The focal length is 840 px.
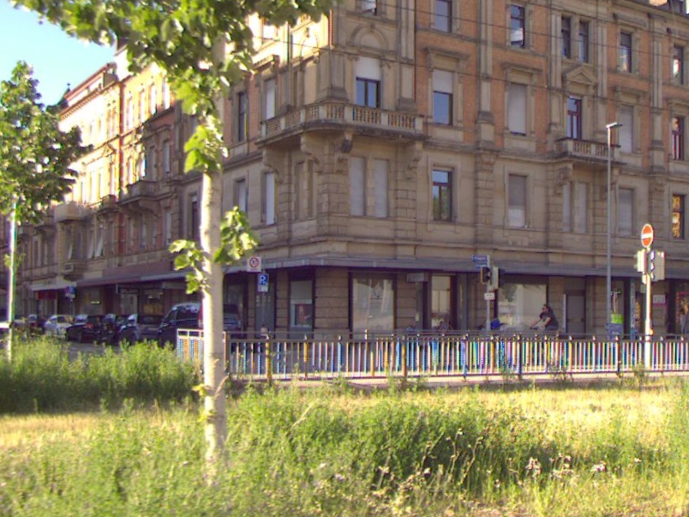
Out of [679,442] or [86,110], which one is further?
[86,110]

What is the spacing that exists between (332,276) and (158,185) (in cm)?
1893

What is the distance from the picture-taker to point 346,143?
32607 mm

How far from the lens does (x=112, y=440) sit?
259 inches

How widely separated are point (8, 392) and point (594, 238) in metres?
32.4

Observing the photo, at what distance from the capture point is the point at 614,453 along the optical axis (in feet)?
23.8

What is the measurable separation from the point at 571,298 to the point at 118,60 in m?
37.1

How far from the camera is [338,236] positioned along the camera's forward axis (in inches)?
1302

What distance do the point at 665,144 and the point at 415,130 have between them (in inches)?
655

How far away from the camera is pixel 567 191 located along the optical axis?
3968cm

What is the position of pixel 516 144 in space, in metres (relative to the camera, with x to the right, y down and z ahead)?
(7.76, -4.94, 38.02)

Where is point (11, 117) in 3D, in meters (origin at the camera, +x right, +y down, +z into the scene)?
(-5.64, -2.28, 14.79)

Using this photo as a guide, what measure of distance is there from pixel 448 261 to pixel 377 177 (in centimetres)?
446

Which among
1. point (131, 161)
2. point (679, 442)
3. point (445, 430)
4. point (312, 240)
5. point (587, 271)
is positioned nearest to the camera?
point (679, 442)

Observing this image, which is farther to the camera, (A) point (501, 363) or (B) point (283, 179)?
(B) point (283, 179)

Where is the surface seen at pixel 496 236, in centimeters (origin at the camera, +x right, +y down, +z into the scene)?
(679, -95, 3737)

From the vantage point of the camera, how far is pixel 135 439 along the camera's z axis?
6.53m

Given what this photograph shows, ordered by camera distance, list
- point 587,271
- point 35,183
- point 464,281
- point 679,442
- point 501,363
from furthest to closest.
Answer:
point 587,271 → point 464,281 → point 501,363 → point 35,183 → point 679,442

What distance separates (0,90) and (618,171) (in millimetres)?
32851

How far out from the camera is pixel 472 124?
36.8 metres

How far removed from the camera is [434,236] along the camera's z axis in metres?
35.4

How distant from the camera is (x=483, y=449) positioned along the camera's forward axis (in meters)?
7.20
